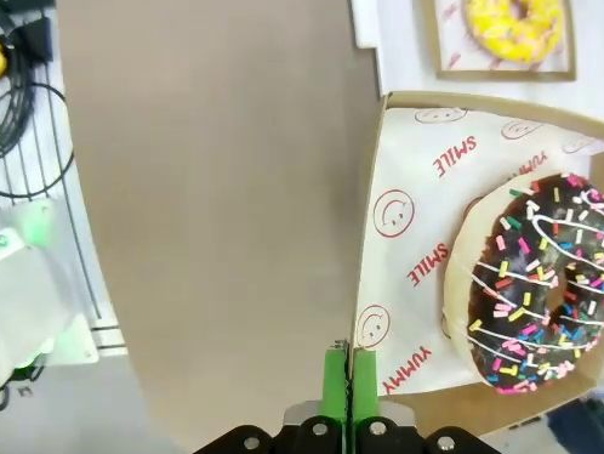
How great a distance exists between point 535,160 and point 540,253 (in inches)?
1.94

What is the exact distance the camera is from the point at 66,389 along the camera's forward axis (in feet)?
4.565

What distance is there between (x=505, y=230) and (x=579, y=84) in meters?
0.321

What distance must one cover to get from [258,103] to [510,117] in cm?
23.5

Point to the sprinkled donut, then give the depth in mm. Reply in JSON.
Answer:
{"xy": [543, 281], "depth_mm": 143}

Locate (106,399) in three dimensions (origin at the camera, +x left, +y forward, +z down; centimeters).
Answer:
(72.1, 140.9, 61.5)

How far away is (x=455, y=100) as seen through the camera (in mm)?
149

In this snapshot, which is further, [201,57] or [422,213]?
[201,57]

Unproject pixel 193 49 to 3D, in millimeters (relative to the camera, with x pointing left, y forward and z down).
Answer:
(91, 341, -148)

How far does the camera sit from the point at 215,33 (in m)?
0.338

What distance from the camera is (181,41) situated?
338 millimetres

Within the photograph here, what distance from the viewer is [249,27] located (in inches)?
13.31

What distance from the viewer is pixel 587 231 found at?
14.4cm

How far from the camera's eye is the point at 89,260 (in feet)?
1.753

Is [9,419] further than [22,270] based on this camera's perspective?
Yes

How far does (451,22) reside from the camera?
334 mm

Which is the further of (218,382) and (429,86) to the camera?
(218,382)
